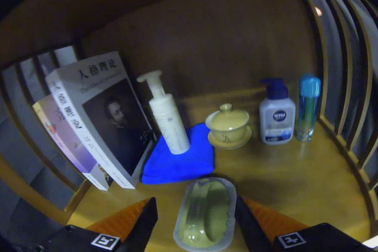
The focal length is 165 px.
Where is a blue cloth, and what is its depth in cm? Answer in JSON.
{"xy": [178, 159], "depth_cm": 28.0}
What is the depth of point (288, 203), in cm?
17.7
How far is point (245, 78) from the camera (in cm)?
29.4
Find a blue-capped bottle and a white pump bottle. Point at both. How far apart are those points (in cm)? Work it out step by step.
Blue-capped bottle: pixel (308, 106), depth ≈ 21.7 cm
White pump bottle: pixel (169, 117), depth ≈ 26.4 cm
Difference in the image plane ≈ 22.4 cm
Depth difference = 26.4 - 21.7 = 4.7 cm
Distance = sqrt(difference in the image plane^2 + depth difference^2) = sqrt(22.4^2 + 4.7^2) = 22.9 cm
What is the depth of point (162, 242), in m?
0.17
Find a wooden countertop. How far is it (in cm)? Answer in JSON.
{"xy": [300, 184], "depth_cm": 19.5}
